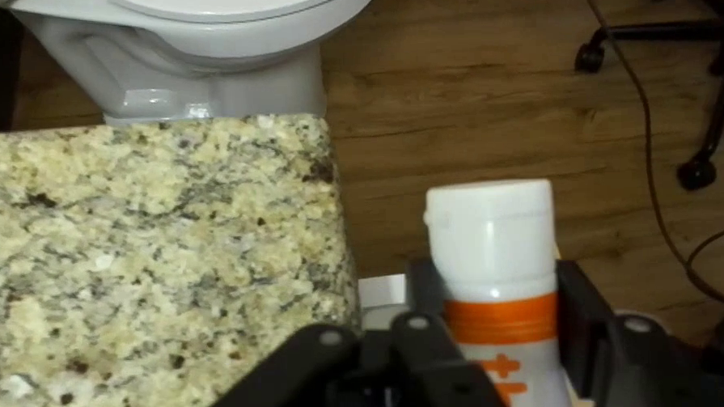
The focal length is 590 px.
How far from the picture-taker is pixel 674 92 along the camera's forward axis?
153.3cm

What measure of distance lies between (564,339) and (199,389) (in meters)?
0.13

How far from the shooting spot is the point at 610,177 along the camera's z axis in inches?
54.53

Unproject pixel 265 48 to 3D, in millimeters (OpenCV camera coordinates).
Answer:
(-134, -216, 851)

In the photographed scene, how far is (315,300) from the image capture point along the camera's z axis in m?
0.23

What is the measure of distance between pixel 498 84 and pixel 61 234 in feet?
4.56

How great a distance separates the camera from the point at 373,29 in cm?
158.0

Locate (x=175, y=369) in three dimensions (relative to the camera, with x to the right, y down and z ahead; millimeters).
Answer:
(-66, 59, 212)

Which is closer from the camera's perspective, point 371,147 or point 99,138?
point 99,138

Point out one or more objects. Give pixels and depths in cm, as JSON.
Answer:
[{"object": "tube", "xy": [502, 312], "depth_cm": 14.8}]

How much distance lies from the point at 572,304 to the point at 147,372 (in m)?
0.15

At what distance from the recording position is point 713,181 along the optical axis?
139.0 cm

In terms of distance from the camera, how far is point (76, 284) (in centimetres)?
22.5

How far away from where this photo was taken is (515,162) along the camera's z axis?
1387 mm

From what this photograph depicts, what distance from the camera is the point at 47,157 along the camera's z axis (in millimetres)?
252

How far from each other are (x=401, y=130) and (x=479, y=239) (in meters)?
1.27

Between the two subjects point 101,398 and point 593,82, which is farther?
point 593,82

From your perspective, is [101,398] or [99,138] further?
[99,138]
